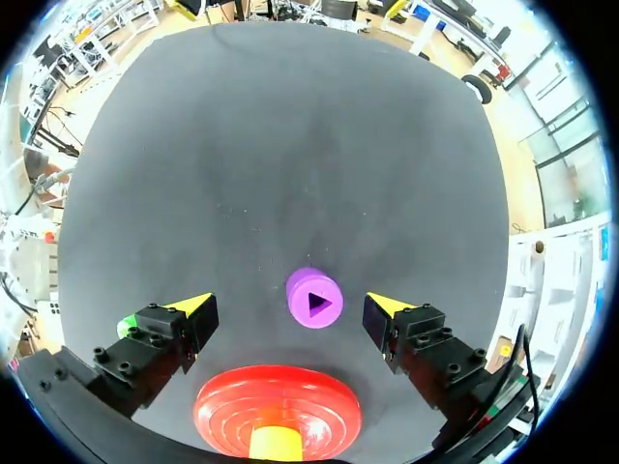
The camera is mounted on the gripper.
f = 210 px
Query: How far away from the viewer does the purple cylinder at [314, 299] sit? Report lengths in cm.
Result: 11.1 centimeters
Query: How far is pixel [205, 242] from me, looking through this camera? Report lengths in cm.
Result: 15.9 centimeters
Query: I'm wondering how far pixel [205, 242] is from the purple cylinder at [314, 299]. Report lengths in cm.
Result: 10.3 centimeters
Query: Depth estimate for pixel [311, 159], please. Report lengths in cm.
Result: 17.1 centimeters
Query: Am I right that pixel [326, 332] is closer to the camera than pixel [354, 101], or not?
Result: Yes
